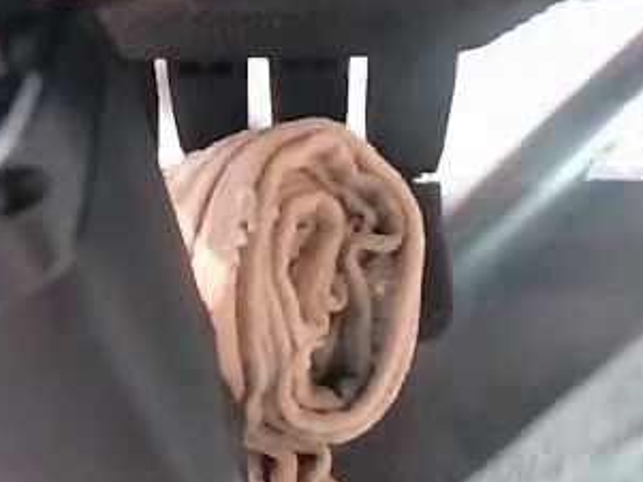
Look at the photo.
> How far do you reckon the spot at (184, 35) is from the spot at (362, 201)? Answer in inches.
1.8 inches.
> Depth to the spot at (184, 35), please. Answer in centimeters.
7.0 centimeters.
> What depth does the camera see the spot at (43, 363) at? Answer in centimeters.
6.4 centimeters.
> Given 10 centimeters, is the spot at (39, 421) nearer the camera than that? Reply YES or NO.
YES.
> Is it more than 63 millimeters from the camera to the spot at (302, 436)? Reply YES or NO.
YES.
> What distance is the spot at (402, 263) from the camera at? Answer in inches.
4.2 inches.
